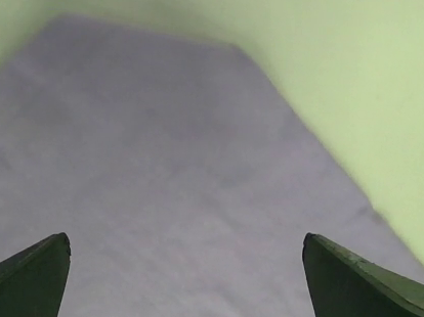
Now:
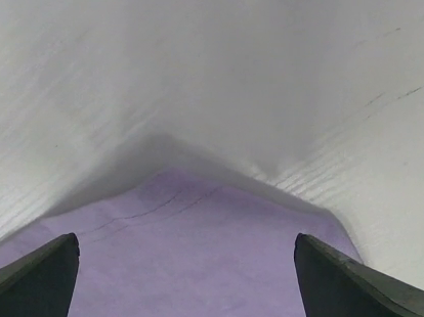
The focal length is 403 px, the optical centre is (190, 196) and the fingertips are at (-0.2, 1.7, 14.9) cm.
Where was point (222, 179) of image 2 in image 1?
[118, 17]
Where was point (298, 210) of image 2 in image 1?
[203, 41]
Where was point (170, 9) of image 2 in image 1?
out of view
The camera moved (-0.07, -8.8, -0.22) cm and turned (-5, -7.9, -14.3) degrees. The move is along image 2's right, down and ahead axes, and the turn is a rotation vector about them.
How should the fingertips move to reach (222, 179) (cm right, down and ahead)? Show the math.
Same point in image 1: (118, 17)
Lens distortion: small
With the camera's turn undone = (118, 17) rotated by (5, 7.9, 14.3) degrees = (224, -31)
Shift in y = -31 - 179 = -210 px
Pixels from centre = -31 - 196 = -227 px
Depth = (focal length * move down - pixels from centre * move ahead) / shift = (403 * (-8.8) - (-227) * (-0.22)) / (-210) = (-3546.4 - 49.94) / (-210) = -3596.34 / (-210) = 17.1 cm
Right of the camera = (x - centre x) * depth / focal length = (222 - 190) * 17.1 / 403 = 1.4 cm
Down from the camera = (y - centre y) * depth / focal length = (179 - 196) * 17.1 / 403 = -0.7 cm
From the fingertips = (right, down, depth) - fingertips = (1.4, -0.7, 17.1) - (-0.2, 1.7, 14.9) = (1.6, -2.4, 2.2) cm
Between the fingers? no
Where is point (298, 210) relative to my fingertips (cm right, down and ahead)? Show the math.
Same point in image 1: (203, 41)
Lens distortion: small
With the camera's turn undone = (203, 41) rotated by (5, 7.9, 14.3) degrees = (305, 11)
Shift in y = 11 - 210 = -199 px
Pixels from centre = 11 - 196 = -185 px
Depth = (focal length * move down - pixels from centre * move ahead) / shift = (403 * (-8.8) - (-185) * (-0.22)) / (-199) = (-3546.4 - 40.7) / (-199) = -3587.1 / (-199) = 18.0 cm
Right of the camera = (x - centre x) * depth / focal length = (298 - 190) * 18.0 / 403 = 4.8 cm
Down from the camera = (y - centre y) * depth / focal length = (210 - 196) * 18.0 / 403 = 0.6 cm
From the fingertips = (right, down, depth) - fingertips = (4.8, 0.6, 18.0) - (-0.2, 1.7, 14.9) = (5.0, -1.1, 3.1) cm
Between the fingers? no
